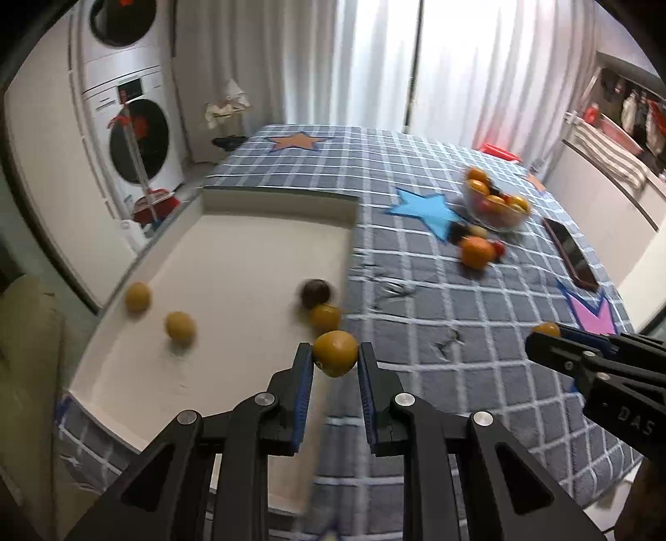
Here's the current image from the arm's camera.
Input: Which is larger in real life: the small orange fruit at pixel <477, 252> or the yellow fruit at pixel <336, 348>?
Output: The small orange fruit
Input: Starting from the white tray at pixel <229, 261>, which way in the image do you go to reach the yellow fruit at pixel <336, 348>: up or down?
Output: Down
Input: For the white tray at pixel <229, 261> to reach the yellow fruit at pixel <336, 348>, which depth direction relative to the camera is needed: farther or closer?
Output: Closer
Input: With the small orange fruit at pixel <477, 252> as the goal, is the required motion of the yellow fruit at pixel <336, 348> to the left or to the right in the image?
Output: Right
Input: The yellow fruit at pixel <336, 348> is staying where it is; to get the small orange fruit at pixel <477, 252> there, must it go farther from the camera or closer to it?
Output: Closer
